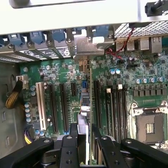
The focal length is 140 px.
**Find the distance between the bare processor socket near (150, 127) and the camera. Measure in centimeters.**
26.5 centimeters

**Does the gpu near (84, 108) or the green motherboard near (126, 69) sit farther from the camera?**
the green motherboard

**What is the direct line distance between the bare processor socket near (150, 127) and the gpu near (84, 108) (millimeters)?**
180 millimeters

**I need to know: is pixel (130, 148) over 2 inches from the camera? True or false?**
true

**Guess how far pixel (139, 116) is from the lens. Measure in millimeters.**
261 millimeters

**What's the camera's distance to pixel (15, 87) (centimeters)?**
18.9 centimeters

